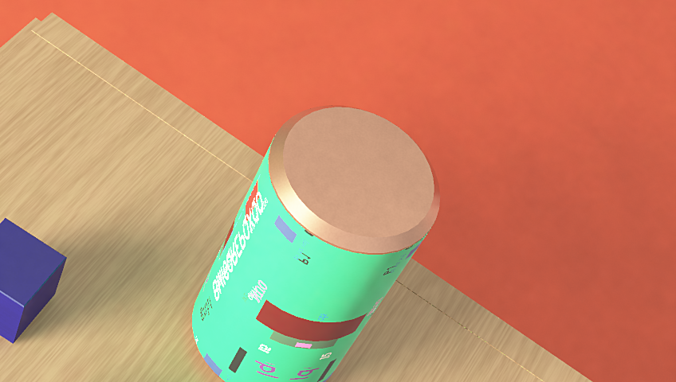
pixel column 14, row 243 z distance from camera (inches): 21.6
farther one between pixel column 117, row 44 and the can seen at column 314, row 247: pixel column 117, row 44
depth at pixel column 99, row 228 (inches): 23.7
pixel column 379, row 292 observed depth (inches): 20.6
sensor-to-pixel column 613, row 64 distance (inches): 46.2
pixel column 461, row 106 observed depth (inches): 42.7
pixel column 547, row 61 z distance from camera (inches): 45.2
